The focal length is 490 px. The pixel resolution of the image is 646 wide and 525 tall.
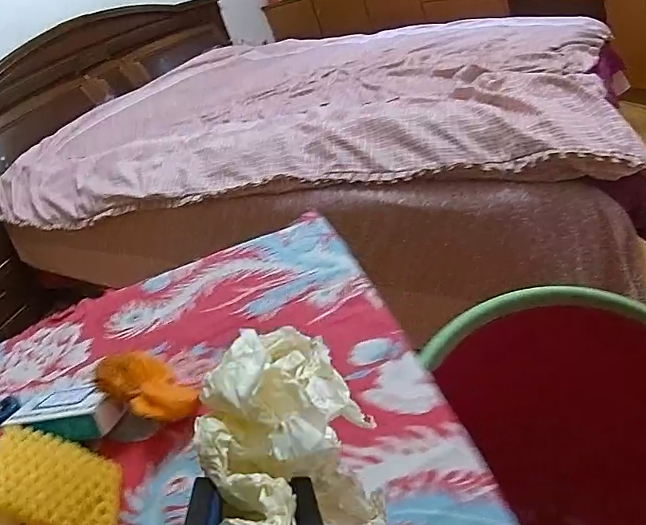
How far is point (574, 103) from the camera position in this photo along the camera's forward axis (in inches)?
26.54

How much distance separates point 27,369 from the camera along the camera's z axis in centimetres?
38.8

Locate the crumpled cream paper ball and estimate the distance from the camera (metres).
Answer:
(280, 421), 0.114 metres

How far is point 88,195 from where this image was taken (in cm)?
123.9

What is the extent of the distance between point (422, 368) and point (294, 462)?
182 mm

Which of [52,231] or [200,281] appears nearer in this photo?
[200,281]

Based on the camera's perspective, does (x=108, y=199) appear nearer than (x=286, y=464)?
No

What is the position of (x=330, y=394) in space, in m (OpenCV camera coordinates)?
(0.002, 0.034, 0.124)

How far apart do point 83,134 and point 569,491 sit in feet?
6.339

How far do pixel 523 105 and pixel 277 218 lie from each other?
18.58 inches

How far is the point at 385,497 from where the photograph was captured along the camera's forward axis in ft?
0.684

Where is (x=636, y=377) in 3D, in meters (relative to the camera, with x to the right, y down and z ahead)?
(0.243, 0.071, 0.311)

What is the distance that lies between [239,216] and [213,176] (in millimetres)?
125

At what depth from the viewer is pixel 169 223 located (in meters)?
1.052

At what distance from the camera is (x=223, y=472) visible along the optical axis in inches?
4.15

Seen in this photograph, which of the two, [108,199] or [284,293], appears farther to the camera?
[108,199]

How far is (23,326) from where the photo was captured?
164.4 cm

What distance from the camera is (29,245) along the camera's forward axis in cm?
151.4
